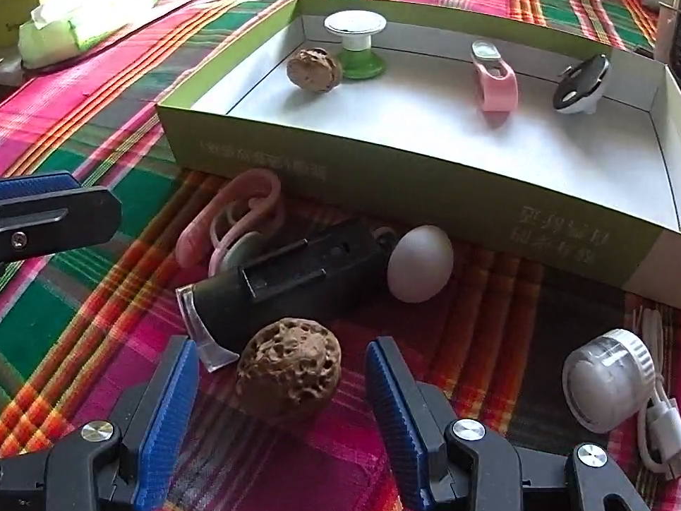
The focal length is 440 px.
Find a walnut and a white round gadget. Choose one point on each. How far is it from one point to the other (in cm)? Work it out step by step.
Walnut: at (290, 364), depth ~ 10.7 cm
White round gadget: at (607, 377), depth ~ 8.8 cm
Offset in the image plane ~ 8.6 cm
Depth offset = 10.7 - 8.8 = 1.9 cm
Straight-line distance = sqrt(offset in the image plane**2 + depth offset**2) = sqrt(8.6**2 + 1.9**2) = 8.8 cm
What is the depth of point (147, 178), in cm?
20.9
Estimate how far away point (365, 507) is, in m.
0.101
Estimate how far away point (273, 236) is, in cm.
16.7
